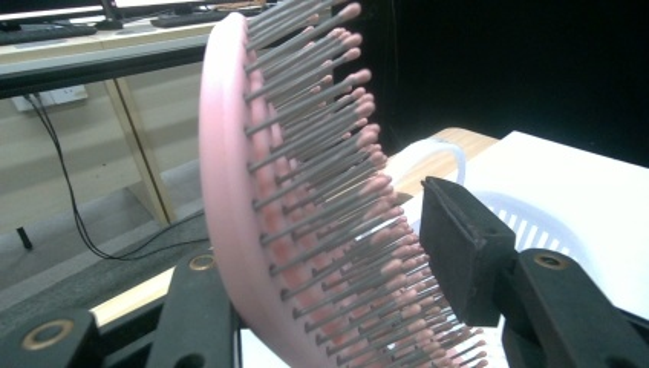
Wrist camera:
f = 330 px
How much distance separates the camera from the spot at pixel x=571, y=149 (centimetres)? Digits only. 44.7
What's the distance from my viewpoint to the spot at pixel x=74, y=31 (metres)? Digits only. 1.091
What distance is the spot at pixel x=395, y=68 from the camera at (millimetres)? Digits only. 1350
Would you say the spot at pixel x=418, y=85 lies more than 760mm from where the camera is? yes
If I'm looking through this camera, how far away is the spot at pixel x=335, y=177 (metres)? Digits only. 0.075
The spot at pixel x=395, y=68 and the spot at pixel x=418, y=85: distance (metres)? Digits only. 0.150
